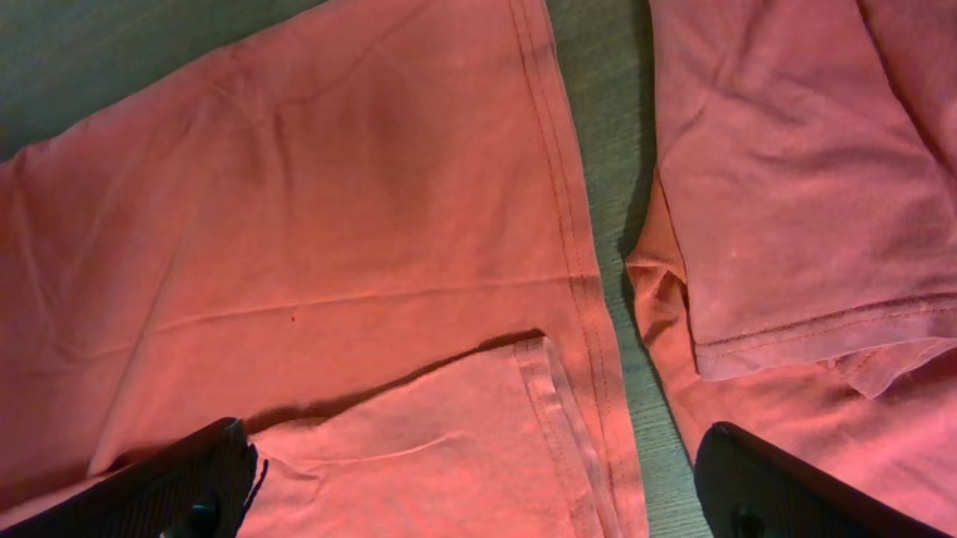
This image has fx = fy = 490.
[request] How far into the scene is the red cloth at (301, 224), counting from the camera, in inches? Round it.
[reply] 10 inches
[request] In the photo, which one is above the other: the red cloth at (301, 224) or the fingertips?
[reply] the red cloth at (301, 224)
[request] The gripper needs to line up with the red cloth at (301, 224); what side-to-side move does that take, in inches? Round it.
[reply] left 4 inches
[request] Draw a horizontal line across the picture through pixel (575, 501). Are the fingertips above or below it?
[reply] above
